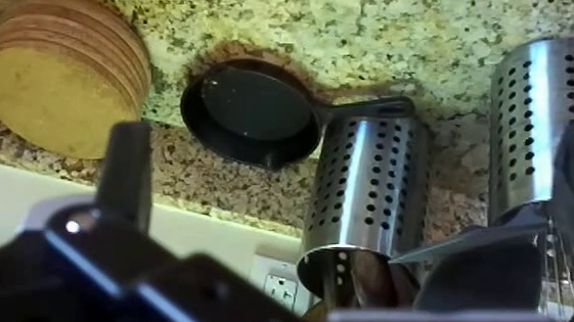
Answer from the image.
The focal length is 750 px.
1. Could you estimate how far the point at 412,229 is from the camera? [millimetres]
Close to 734 millimetres.
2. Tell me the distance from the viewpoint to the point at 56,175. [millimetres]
Roughly 853 millimetres.
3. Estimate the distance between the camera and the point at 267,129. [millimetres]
Around 856 millimetres.
